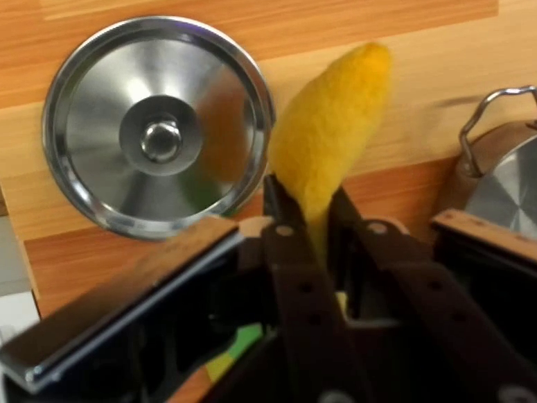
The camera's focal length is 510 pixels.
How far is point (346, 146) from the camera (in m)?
0.141
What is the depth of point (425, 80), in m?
0.232
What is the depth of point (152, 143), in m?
0.222
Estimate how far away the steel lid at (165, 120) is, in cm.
22.1
